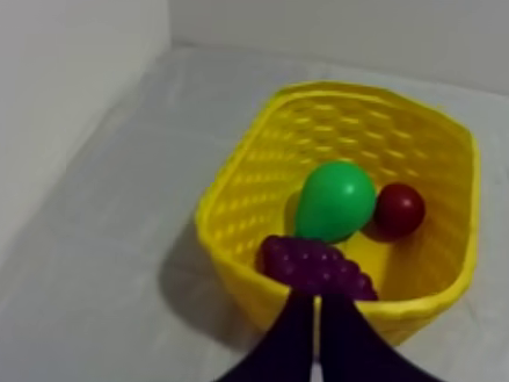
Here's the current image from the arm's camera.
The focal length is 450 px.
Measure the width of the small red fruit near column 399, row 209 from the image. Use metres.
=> Around 0.047 m across.
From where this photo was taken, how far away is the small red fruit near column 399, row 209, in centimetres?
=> About 40.7 cm.
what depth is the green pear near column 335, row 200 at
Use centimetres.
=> Maybe 39.8 cm.
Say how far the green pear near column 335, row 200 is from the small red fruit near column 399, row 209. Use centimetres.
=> About 6.1 cm, straight-line.
